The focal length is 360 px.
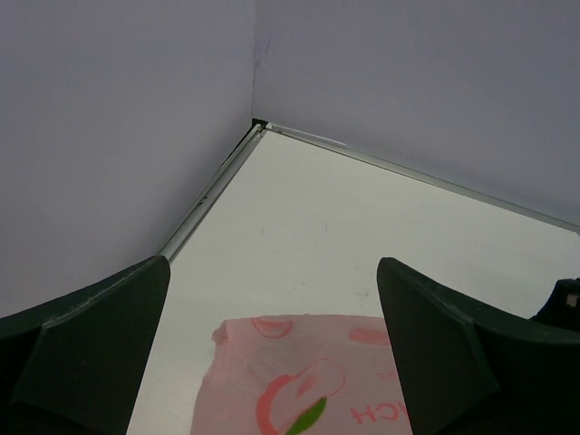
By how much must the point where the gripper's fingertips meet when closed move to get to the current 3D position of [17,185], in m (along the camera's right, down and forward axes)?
(-0.262, -0.053, 0.199)

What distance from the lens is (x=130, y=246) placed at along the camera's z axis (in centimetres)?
55.3

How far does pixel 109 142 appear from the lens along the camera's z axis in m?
0.453

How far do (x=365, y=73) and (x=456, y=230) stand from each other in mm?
338

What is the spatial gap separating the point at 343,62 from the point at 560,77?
0.335 m

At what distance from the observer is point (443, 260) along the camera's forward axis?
627 millimetres

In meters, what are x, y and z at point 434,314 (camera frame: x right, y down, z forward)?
(0.039, 0.025, 0.095)

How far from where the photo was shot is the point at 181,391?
44.0cm

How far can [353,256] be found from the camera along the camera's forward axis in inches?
24.05

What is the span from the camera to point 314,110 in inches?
28.69

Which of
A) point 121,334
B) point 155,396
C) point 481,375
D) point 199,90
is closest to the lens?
point 481,375

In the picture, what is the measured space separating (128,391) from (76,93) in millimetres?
373

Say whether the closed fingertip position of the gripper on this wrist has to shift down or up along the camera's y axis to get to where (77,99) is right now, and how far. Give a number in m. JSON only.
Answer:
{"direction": "up", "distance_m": 0.150}

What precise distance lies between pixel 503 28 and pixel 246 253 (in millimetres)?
510

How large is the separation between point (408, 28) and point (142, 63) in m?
0.405

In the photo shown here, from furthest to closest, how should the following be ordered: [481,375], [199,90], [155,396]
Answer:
[199,90]
[155,396]
[481,375]

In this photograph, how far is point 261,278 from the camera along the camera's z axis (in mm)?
559

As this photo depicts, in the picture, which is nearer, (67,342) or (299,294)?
(67,342)

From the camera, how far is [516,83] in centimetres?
55.5

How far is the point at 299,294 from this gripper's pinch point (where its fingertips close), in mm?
411

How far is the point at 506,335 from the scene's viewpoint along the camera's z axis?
65mm

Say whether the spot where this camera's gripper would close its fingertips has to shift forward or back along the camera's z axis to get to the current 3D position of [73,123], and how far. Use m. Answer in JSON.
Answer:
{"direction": "forward", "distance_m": 0.241}

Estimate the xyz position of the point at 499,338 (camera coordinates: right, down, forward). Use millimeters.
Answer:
(40, 22, 66)

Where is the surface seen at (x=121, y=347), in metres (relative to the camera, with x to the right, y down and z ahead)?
(-0.050, 0.038, 0.107)

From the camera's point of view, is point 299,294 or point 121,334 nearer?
point 121,334

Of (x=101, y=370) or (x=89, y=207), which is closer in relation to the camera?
(x=101, y=370)

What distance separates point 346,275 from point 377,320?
9.0cm
